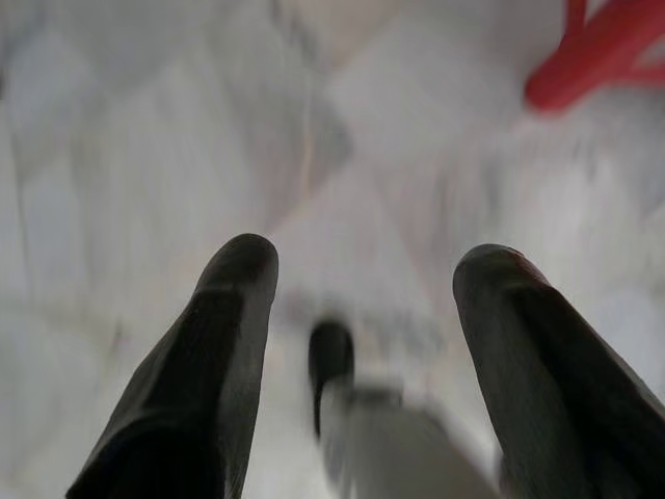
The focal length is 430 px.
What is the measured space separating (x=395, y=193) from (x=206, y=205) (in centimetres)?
31.1

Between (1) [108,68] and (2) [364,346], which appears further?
(1) [108,68]

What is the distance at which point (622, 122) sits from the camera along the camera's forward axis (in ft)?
2.407

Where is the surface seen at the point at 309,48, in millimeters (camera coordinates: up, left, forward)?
(347, 41, 723)

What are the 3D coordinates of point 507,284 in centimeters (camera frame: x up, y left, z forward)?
(-0.6, -3.3, 7.9)

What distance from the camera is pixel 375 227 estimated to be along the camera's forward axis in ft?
2.266

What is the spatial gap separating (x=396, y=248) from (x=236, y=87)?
1.257ft

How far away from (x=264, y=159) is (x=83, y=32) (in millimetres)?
495

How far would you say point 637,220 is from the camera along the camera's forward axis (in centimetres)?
70.5

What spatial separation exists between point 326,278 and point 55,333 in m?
0.445

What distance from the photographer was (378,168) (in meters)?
0.701

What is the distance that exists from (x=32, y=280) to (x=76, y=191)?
0.159 metres

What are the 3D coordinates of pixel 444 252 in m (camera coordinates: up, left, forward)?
(-0.003, -0.180, 0.689)

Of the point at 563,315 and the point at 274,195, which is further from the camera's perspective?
the point at 274,195

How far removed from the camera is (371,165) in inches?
27.60

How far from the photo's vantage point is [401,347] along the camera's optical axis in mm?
674

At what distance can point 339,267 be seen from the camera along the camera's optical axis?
2.243 feet

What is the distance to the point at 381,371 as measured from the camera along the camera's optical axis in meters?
0.671

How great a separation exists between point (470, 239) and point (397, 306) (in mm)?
162

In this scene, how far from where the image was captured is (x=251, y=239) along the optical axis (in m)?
0.102

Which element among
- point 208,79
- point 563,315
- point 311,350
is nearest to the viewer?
point 563,315

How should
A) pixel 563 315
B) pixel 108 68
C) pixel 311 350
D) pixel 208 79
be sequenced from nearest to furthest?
pixel 563 315, pixel 311 350, pixel 208 79, pixel 108 68
